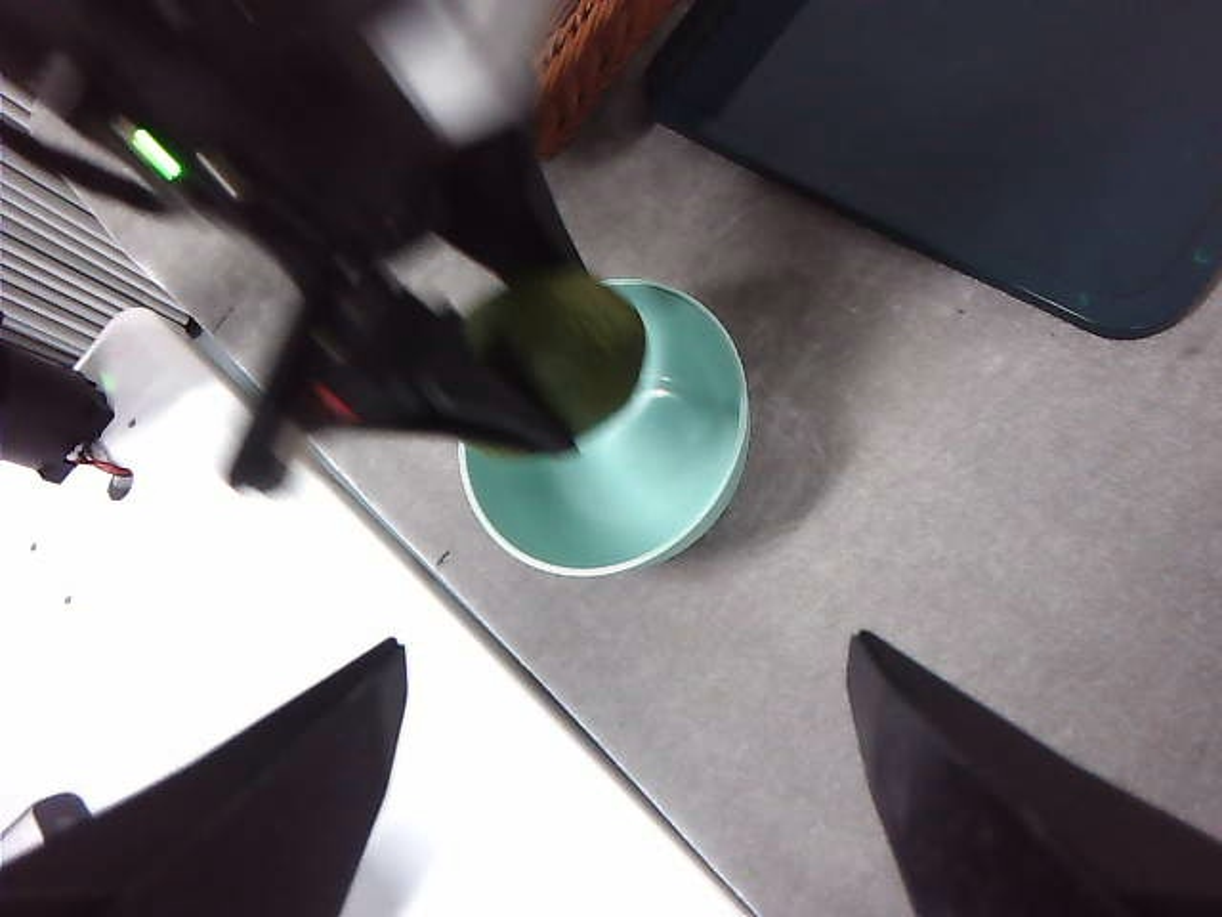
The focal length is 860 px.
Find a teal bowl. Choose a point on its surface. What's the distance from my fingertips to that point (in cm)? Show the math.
Where the fingertips would meet: at (633, 662), depth ≈ 12.3 cm
Teal bowl: at (646, 482), depth ≈ 36.8 cm
Forward = object depth − fingertip depth = 36.8 − 12.3 = 24.5 cm
Right of the fingertips ≈ 0.8 cm
Down from the fingertips ≈ -1.8 cm
Straight-line distance = √(forward² + right² + down²) = √(24.5² + 0.8² + (-1.8)²) = 24.6 cm
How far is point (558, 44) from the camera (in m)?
0.38
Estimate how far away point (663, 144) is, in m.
0.42
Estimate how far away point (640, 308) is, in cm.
34.6
